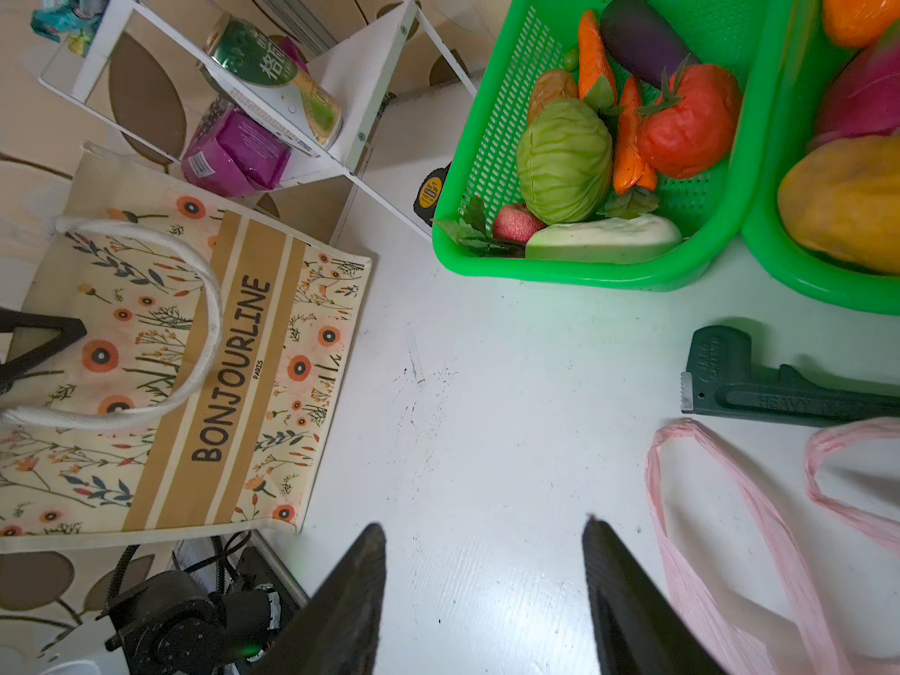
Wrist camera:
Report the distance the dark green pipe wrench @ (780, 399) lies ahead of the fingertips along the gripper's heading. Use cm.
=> I'd say 13.5 centimeters.
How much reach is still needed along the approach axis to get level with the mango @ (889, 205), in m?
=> 0.106 meters more.
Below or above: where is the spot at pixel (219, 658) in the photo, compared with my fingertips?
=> The spot at pixel (219, 658) appears below the fingertips in the photo.
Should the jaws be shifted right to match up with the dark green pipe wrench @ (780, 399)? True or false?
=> True.
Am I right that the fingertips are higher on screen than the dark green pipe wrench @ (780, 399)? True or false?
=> False.
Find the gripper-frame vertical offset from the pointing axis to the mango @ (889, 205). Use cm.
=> For the arm to point straight at the mango @ (889, 205), its up/down shift in the gripper's own frame is 5.8 centimeters up.
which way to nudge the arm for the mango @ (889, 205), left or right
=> That's right.
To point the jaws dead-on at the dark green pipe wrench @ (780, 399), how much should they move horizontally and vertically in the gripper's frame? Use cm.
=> It's 19.3 centimeters to the right and 6.1 centimeters down in the gripper's frame.
